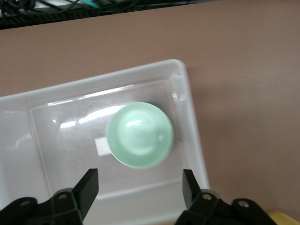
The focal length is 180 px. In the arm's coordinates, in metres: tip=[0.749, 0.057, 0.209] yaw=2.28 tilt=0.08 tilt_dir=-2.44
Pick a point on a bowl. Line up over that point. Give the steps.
Bowl: at (139, 135)
Spot straight below the gripper: (146, 144)
Gap right in the picture ≈ -0.014 m
Gap up in the picture ≈ 0.019 m
Picture right, in the arm's axes = (cos(yaw), sin(yaw)) = (cos(2.28), sin(2.28)) = (-0.651, 0.759)
Picture up, in the arm's axes = (-sin(yaw), cos(yaw)) = (-0.759, -0.651)
Move = gap right × picture right + gap up × picture up = -0.014 × (-0.651, 0.759) + 0.019 × (-0.759, -0.651) = (-0.005, -0.023) m
Goal = tip + move = (0.749, 0.057) + (-0.005, -0.023) = (0.744, 0.034) m
Distance to move = √((-0.005)² + (-0.023)²) = 0.024 m
Lined up before the move (within 0.02 m)? 0.024 ≥ 0.02, so no
